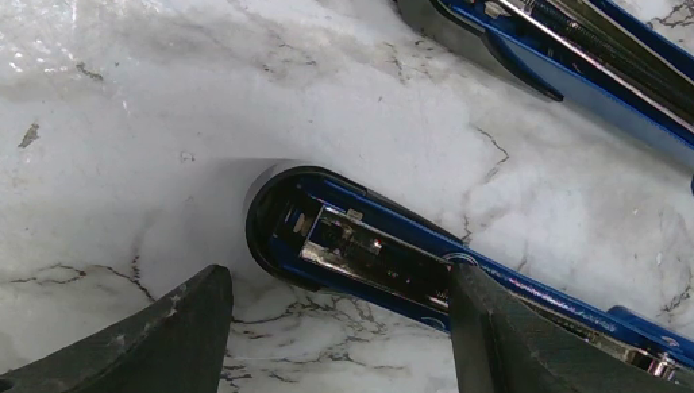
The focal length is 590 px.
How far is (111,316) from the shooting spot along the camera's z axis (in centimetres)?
14.8

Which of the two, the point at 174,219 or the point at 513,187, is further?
the point at 513,187

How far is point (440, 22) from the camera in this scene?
14.0 centimetres

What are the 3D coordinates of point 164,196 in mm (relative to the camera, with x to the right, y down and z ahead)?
(-45, 0, 147)

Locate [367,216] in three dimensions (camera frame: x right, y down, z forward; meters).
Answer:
(0.005, 0.005, 0.146)

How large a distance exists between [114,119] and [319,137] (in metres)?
0.051

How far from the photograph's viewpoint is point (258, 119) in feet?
0.494

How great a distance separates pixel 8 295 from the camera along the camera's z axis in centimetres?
14.0

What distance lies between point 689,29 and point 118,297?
19.5cm

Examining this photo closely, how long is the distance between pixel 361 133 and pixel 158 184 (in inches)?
2.14

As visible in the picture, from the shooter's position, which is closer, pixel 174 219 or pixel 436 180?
pixel 174 219

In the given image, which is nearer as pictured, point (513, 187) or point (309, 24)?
point (309, 24)

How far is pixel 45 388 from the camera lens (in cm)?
7.3

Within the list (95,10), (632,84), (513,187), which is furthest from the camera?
(513,187)

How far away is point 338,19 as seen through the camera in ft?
0.499

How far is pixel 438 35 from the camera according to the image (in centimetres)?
16.0

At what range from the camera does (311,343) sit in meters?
0.168

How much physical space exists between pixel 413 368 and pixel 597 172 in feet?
0.288

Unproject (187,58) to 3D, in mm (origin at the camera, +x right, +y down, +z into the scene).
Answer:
(-38, -33, 142)

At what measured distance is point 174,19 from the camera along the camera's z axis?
5.51 inches

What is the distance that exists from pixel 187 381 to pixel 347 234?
0.170 feet

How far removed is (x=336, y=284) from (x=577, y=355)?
7.1 cm

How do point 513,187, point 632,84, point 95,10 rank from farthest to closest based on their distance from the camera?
point 513,187 → point 632,84 → point 95,10
